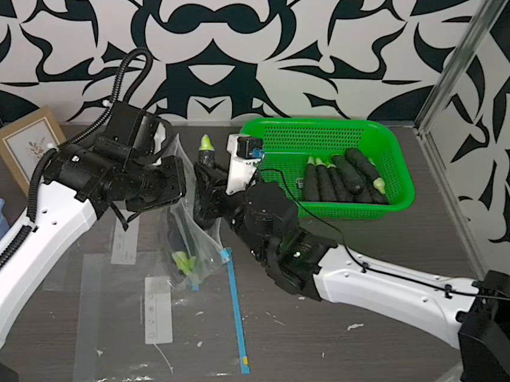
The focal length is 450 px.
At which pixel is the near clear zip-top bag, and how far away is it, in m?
(179, 329), 0.886 m
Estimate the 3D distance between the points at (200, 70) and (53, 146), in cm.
66.1
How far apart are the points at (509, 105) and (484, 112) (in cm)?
8.8
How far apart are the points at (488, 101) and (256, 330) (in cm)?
73.4
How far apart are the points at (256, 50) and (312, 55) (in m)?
0.139
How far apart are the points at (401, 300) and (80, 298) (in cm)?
62.6
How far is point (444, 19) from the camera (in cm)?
103.6
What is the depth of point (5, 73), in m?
1.140
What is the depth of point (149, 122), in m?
0.587
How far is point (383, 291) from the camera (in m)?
0.525
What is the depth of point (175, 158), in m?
0.665
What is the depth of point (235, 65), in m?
1.127
